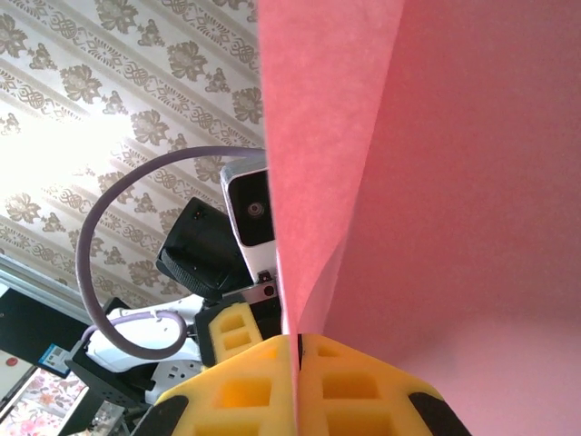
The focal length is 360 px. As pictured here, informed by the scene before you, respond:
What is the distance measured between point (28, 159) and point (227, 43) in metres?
0.447

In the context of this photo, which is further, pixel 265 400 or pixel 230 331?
pixel 230 331

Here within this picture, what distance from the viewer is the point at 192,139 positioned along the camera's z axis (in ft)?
2.202

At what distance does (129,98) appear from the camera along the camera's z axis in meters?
0.641

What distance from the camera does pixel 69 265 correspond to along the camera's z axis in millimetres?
766

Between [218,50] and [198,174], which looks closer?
[218,50]

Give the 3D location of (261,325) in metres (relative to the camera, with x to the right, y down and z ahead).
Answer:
(-0.018, 0.060, 0.199)

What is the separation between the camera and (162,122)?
25.89 inches

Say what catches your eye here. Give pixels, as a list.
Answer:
- sheet (437, 181)

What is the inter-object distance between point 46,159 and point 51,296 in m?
0.302

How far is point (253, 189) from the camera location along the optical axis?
0.184 metres

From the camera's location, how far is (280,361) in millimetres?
76

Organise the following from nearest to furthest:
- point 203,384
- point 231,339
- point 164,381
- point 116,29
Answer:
1. point 203,384
2. point 231,339
3. point 164,381
4. point 116,29

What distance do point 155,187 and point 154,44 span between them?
0.265m

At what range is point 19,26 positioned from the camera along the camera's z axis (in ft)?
1.968

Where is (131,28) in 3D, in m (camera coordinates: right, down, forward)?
(-0.277, -0.323, 0.600)

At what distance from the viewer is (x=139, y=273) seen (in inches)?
31.04

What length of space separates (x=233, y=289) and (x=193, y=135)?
476 millimetres
